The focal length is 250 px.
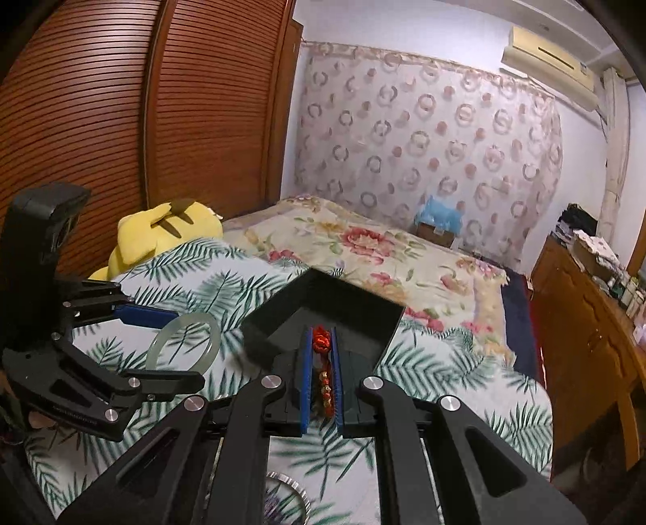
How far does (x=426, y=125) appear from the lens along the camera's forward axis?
61.80 inches

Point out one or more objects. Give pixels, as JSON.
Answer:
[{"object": "red cord bracelet", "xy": [321, 342]}]

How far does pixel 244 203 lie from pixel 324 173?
112.3 cm

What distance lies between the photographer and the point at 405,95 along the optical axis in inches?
59.82

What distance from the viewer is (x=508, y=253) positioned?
161.8 cm

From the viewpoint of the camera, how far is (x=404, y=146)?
1731mm

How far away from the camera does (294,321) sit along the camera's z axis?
303mm

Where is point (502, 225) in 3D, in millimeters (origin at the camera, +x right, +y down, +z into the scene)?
(1435, -371, 1579)

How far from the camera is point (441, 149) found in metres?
1.615

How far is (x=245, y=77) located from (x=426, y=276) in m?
1.237

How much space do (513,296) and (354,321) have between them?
3.586 feet

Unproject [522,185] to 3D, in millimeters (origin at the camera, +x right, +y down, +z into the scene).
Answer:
(1544, -668, 1367)

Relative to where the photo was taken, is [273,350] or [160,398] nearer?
[160,398]

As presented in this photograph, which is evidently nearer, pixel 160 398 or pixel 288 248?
pixel 160 398

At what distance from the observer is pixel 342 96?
172.7 centimetres

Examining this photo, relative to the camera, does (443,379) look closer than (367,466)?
No

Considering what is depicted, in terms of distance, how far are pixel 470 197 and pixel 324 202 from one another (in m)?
1.190

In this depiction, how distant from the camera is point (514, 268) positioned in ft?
5.385
